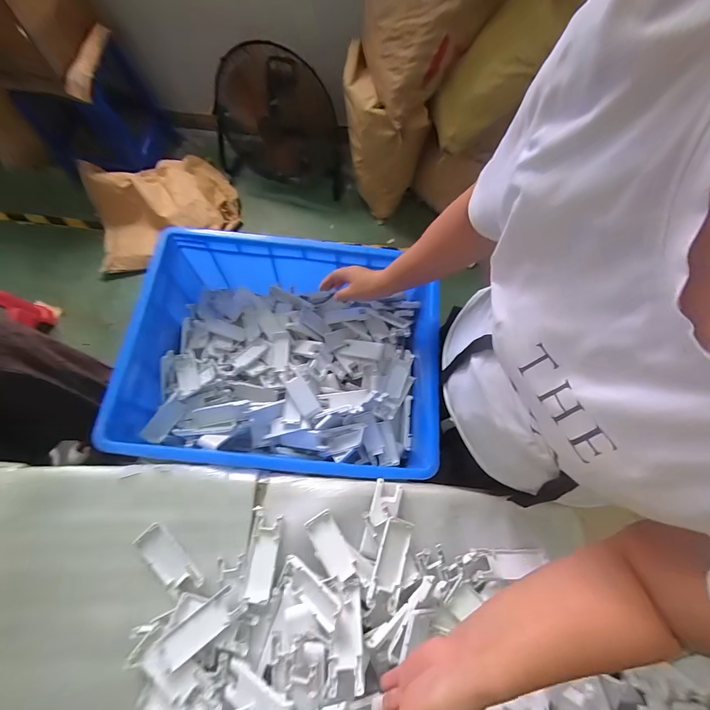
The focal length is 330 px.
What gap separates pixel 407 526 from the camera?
45.1cm

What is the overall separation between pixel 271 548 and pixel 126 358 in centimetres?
38.0

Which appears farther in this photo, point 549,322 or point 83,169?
point 83,169

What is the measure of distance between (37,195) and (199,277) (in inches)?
52.58

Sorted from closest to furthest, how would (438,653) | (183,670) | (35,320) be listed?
(438,653)
(183,670)
(35,320)

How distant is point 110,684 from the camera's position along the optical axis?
0.409 metres

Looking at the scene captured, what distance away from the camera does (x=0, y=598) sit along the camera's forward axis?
431mm

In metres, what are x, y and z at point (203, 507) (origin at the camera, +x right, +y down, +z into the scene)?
(-0.218, 0.221, 0.480)

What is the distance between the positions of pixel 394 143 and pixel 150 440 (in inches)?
48.93

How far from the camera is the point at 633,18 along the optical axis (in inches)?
6.12

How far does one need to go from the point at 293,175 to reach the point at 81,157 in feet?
2.704

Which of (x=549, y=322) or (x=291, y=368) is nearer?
(x=549, y=322)

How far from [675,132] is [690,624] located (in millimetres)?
350

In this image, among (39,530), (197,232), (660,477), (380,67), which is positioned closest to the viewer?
(660,477)

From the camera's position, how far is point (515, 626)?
0.933 feet

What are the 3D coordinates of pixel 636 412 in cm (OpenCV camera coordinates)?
(17.1, 3.5, 20.2)

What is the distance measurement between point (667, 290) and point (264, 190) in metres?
1.655

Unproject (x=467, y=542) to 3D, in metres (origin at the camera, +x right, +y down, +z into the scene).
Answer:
(0.163, 0.271, 0.482)

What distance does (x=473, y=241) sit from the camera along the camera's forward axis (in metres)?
0.447

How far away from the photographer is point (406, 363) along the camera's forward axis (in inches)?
27.18

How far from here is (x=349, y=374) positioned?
2.379 feet

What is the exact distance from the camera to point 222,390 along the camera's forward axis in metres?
0.646

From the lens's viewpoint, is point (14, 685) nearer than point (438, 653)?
No
